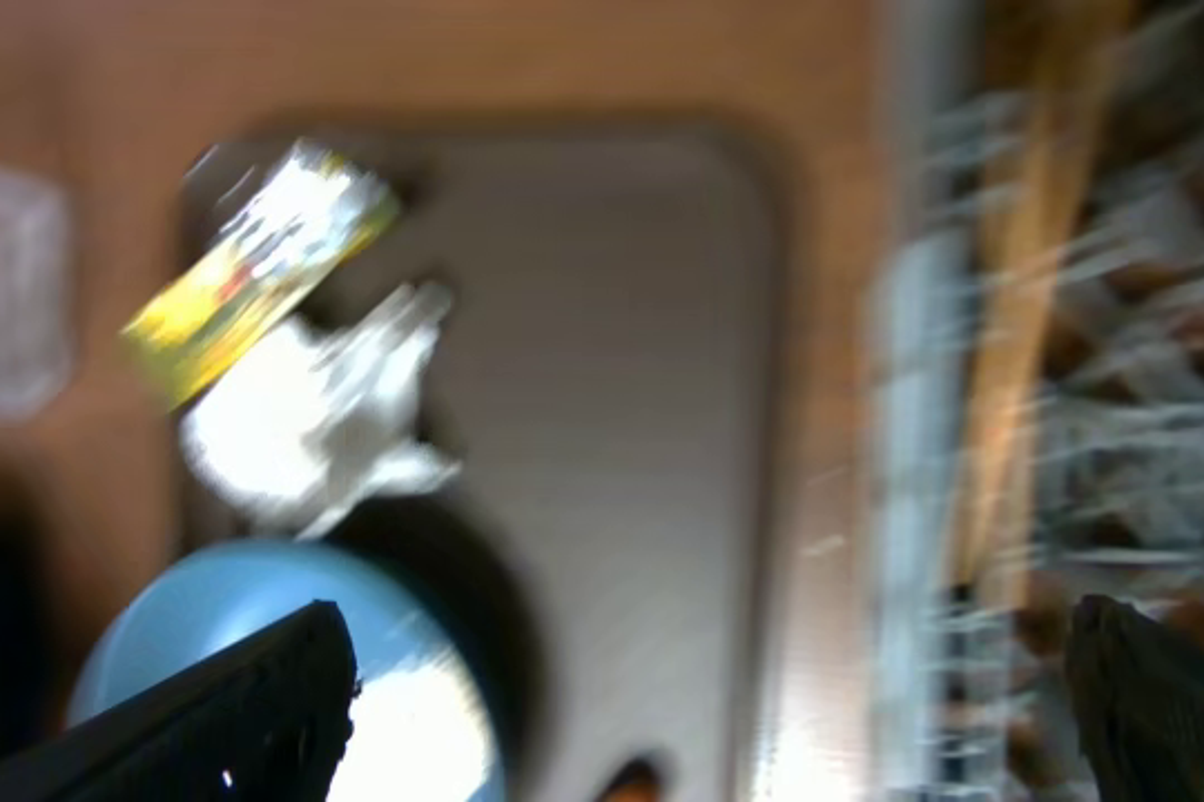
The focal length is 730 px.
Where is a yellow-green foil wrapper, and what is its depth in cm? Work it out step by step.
Location: (322, 210)
Endpoints: (151, 375), (357, 169)
Size in pixels = √((357 - 151)² + (375 - 169)²) = 291 px
Real size ≈ 13.8 cm
Depth = focal length × real size / size in pixels = 730 × 13.8 / 291 = 34.6 cm
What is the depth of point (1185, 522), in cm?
26.6
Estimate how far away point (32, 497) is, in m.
0.388
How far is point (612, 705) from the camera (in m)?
0.326
